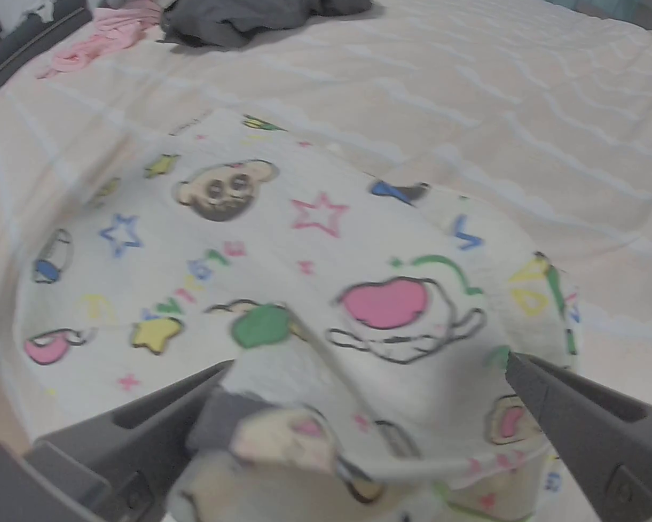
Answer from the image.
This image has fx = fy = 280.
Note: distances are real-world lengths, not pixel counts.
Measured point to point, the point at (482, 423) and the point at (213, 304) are 11.8 cm apart.
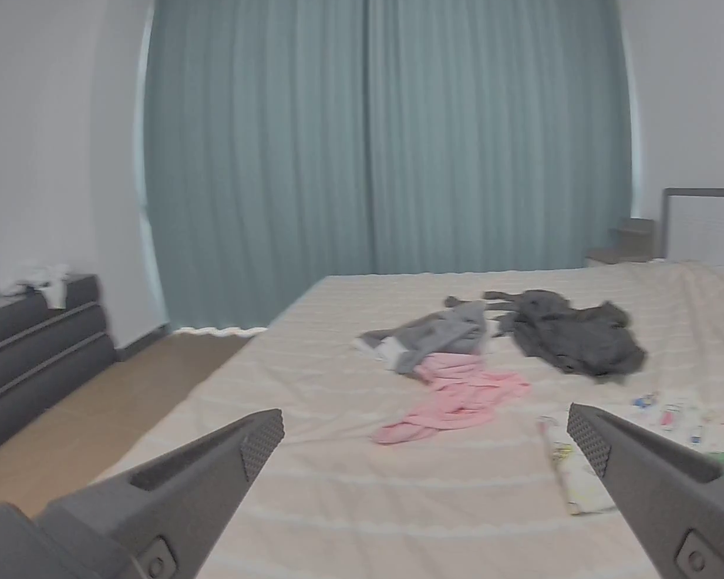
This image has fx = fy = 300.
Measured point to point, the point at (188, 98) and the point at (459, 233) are 193.6 cm apart.
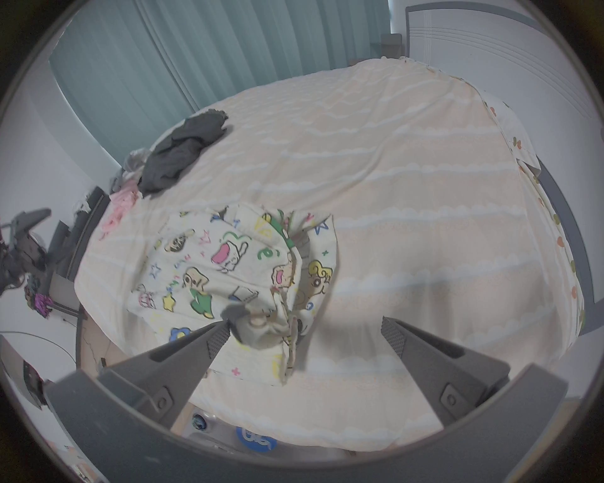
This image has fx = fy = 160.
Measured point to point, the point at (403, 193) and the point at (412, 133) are 12.6 cm apart.
